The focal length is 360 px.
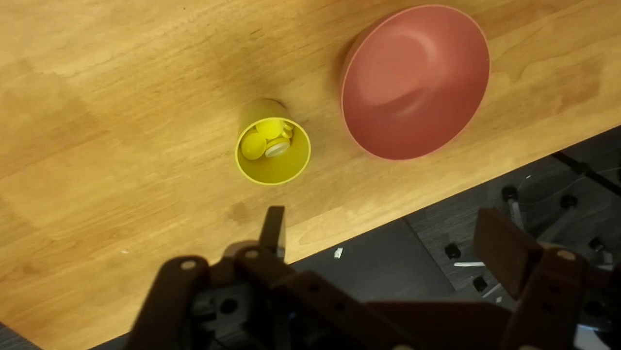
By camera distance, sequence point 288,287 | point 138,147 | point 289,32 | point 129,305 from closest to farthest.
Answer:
point 288,287 < point 289,32 < point 138,147 < point 129,305

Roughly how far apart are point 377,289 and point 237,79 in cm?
104.1

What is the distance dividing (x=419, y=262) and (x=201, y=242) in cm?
92.6

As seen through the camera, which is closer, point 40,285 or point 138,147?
point 138,147

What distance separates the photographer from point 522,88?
0.49 metres

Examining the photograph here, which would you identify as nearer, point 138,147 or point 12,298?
point 138,147

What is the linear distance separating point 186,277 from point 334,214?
43.9 centimetres

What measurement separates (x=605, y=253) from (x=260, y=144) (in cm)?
234.6

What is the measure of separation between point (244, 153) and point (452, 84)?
26.2 cm

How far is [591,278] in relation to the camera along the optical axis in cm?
11.1

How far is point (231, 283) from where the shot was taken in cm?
11.0

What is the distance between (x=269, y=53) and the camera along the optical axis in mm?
391

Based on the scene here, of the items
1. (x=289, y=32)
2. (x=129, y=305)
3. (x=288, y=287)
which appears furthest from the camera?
(x=129, y=305)

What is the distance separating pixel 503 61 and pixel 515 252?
0.41 m

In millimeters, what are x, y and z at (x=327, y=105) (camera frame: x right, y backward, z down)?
(18, -438, -88)

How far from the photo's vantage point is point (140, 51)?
14.28 inches

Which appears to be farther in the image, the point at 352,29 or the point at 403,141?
the point at 403,141

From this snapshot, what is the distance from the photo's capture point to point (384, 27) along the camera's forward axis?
0.39 meters

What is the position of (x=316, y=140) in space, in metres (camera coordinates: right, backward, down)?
(0.006, -0.461, -0.047)

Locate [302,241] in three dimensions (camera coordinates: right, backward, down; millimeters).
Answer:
(-16, -549, 100)

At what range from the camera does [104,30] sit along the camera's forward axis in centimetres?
34.6

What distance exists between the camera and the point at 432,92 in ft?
1.46

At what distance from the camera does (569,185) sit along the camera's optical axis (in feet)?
5.60
